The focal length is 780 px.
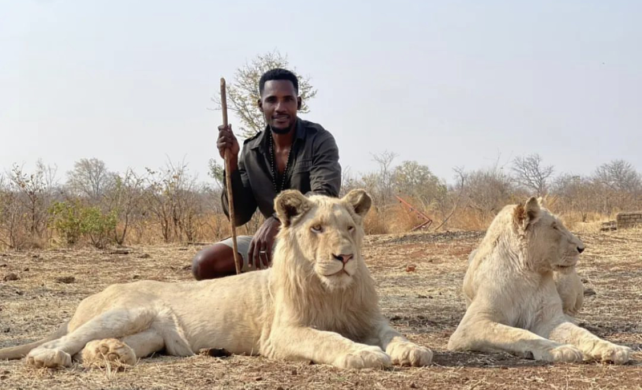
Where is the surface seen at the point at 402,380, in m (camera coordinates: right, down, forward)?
(0.39, 0.88, 3.74)

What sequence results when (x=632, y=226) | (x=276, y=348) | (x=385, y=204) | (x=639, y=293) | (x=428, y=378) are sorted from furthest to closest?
1. (x=385, y=204)
2. (x=632, y=226)
3. (x=639, y=293)
4. (x=276, y=348)
5. (x=428, y=378)

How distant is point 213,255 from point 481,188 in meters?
25.5

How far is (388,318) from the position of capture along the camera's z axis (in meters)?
6.43

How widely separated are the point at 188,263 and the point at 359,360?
31.8 feet

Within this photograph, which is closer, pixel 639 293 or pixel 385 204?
pixel 639 293

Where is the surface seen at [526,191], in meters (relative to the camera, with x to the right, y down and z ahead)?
(9.58, -0.19, 36.59)

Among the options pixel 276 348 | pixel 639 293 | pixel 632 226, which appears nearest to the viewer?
pixel 276 348

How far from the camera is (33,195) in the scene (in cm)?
1720

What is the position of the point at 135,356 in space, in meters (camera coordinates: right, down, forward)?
(-1.07, 0.94, 4.54)

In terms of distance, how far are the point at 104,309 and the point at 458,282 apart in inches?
229

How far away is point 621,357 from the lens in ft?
13.7

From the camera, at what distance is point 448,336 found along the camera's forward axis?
18.2ft

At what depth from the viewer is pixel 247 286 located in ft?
16.6

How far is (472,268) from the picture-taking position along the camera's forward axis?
5.51 m

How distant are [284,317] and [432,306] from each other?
298 centimetres

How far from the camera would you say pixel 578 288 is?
18.9 ft

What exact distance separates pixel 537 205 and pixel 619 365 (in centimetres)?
139

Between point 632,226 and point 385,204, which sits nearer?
point 632,226

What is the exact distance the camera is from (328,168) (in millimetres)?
5945

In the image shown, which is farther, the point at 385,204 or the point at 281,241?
the point at 385,204

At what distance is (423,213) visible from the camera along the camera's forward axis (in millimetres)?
22062

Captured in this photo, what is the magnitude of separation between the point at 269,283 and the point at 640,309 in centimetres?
362
